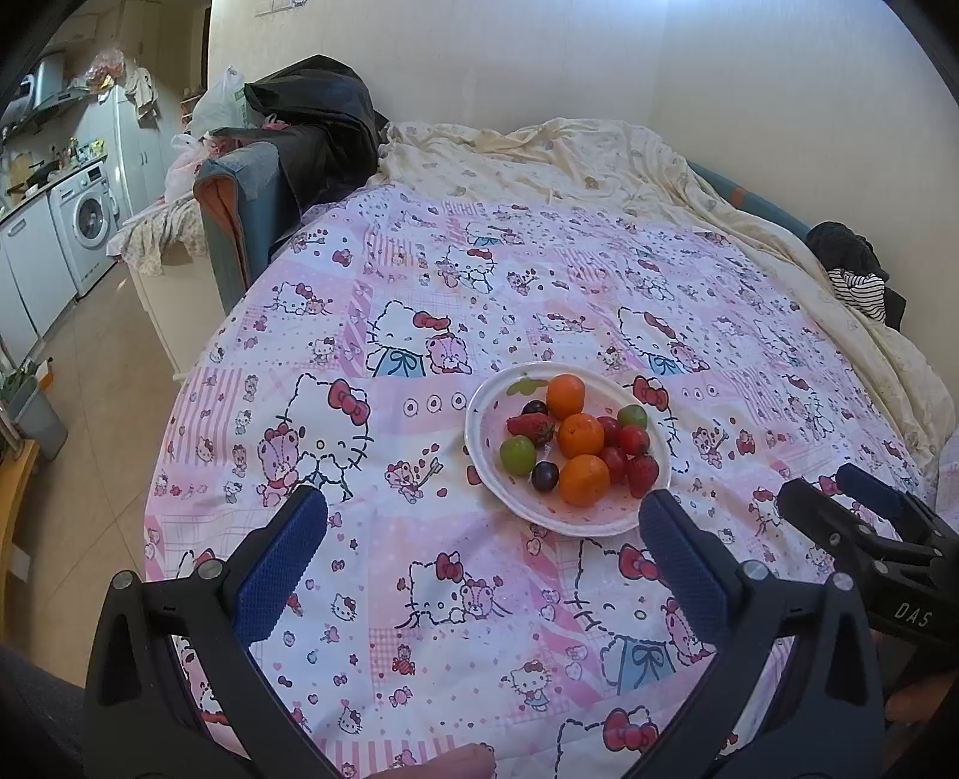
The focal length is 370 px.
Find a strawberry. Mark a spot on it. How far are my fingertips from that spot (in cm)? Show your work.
Where the fingertips would meet: at (481, 480), depth ≈ 13.1 cm
Strawberry: at (534, 425), depth ≈ 32.1 cm
Forward = object depth - fingertip depth = 32.1 - 13.1 = 19.0 cm
Right of the fingertips ≈ 4.6 cm
Down from the fingertips ≈ 0.2 cm
Straight-line distance = sqrt(forward^2 + right^2 + down^2) = sqrt(19.0^2 + 4.6^2 + 0.2^2) = 19.5 cm
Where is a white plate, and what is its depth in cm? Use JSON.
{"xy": [614, 515], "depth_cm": 28.2}
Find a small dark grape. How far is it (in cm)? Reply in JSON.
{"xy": [544, 474], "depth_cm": 29.7}
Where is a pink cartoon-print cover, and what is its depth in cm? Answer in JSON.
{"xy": [437, 623], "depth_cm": 20.6}
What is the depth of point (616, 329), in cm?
47.5
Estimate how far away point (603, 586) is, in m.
0.244
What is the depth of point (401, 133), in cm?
117.9
